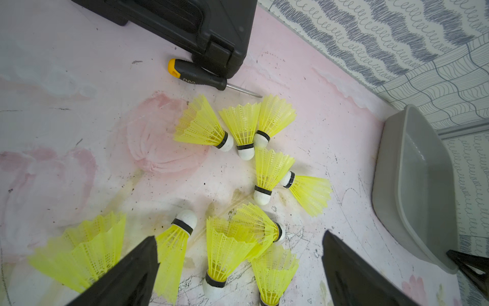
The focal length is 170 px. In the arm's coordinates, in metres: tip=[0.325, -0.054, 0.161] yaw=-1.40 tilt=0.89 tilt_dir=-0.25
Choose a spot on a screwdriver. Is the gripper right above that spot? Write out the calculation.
Screwdriver: pixel (197, 75)
Spot straight below the gripper: (193, 227)
Offset right in the image: about -0.011 m (measured in the arm's xy plane; from this camera angle, the point appears right of the landing spot)
Offset up in the image: about 0.191 m
Image right, in the arm's axes = (cos(yaw), sin(yaw)) = (cos(-1.40), sin(-1.40)) = (0.170, -0.985)
Image up, in the arm's axes = (-sin(yaw), cos(yaw)) = (0.985, 0.170)
Move = offset right * image right + offset up * image up = -0.011 * (0.170, -0.985) + 0.191 * (0.985, 0.170) = (0.186, 0.043) m
New position = tip + move = (0.325, -0.054) + (0.186, 0.043) = (0.511, -0.011) m
Length of the move = sqrt(0.186^2 + 0.043^2) = 0.191 m
Lined up (within 0.02 m)? 0.191 >= 0.02, so no
